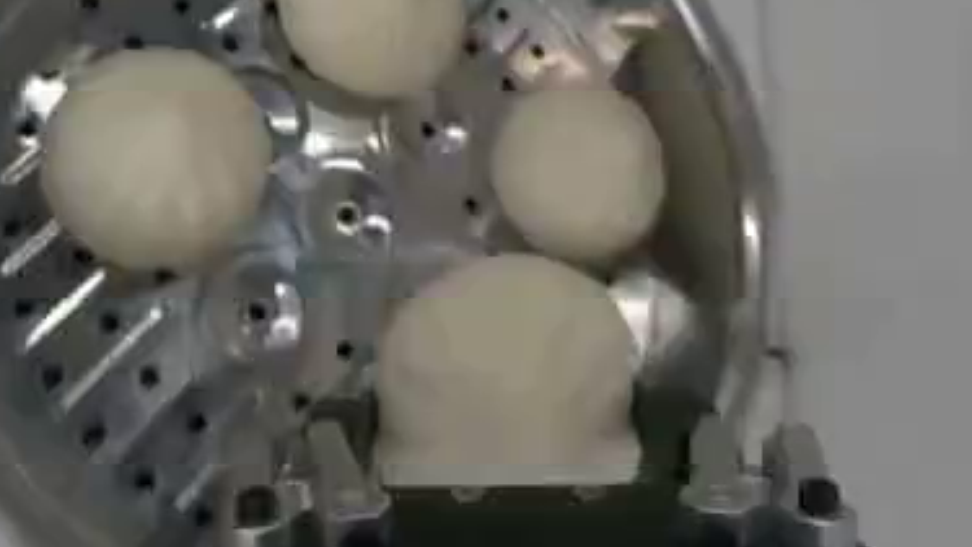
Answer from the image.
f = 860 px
Prompt: gripper aperture needed for the cream-white round dough bun located at <159, 138>? No need to be exact.
Response: About 7 centimetres

